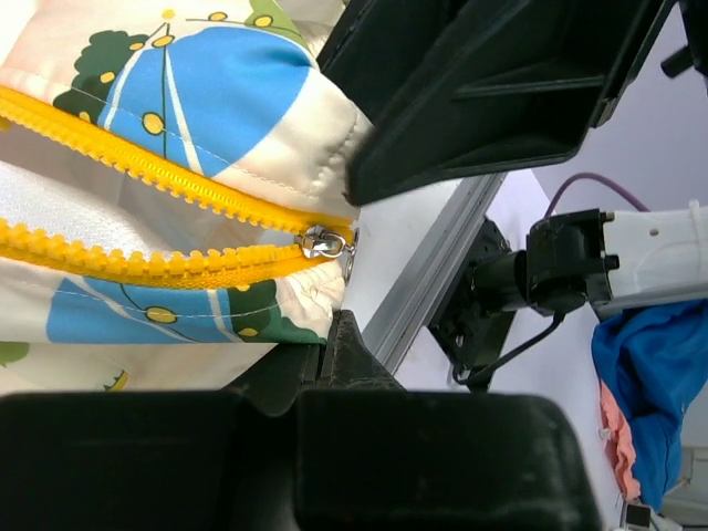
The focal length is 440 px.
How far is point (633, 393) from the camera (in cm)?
68.1
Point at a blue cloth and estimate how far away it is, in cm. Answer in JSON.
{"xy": [649, 353], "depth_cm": 67.7}
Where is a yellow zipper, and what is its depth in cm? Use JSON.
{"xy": [241, 266], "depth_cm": 10.5}
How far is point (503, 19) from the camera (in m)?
0.100
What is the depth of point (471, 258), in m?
0.498
